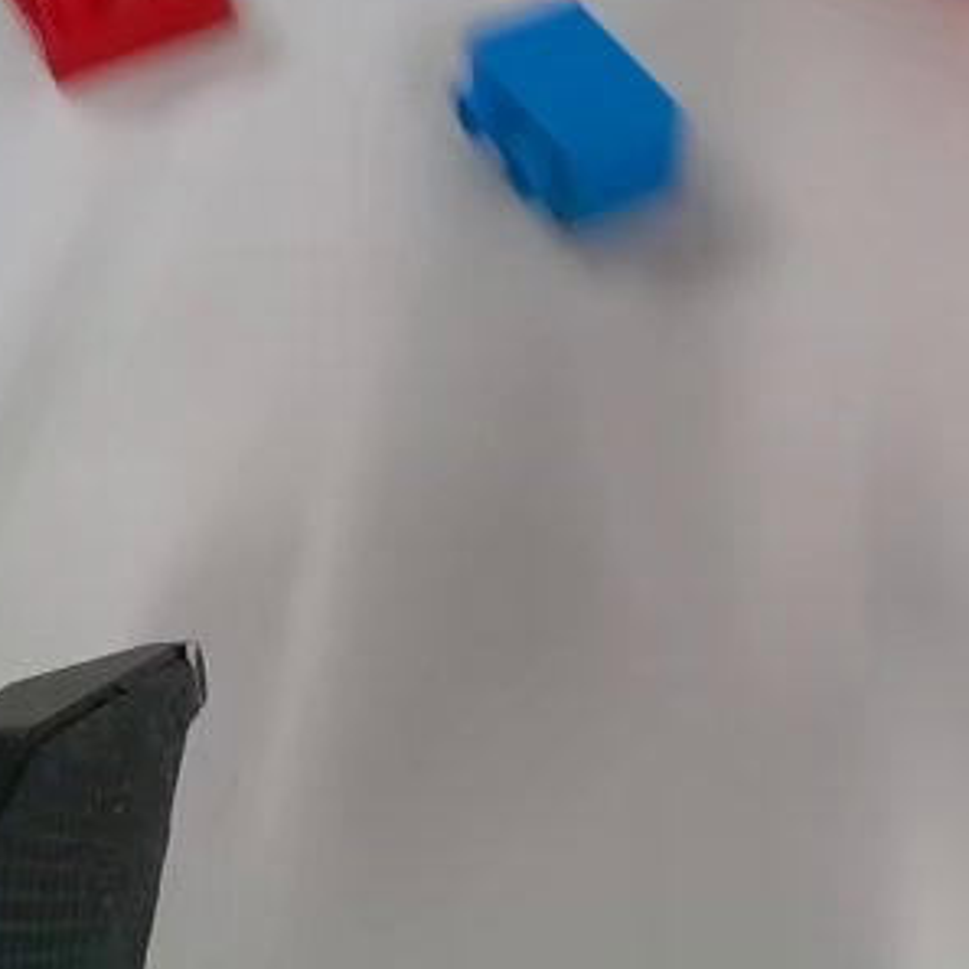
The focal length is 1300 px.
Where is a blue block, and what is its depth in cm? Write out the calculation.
Pixel: (585, 128)
Edge pixels: (479, 29), (648, 197)
Size in pixels = sqrt((648 - 479)**2 + (197 - 29)**2) = 238 px
Real size ~ 3.7 cm
Depth = focal length * real size / size in pixels = 1300 * 3.7 / 238 = 20.2 cm
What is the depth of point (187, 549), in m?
0.18
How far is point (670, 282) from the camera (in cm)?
19.9
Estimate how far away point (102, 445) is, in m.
0.19
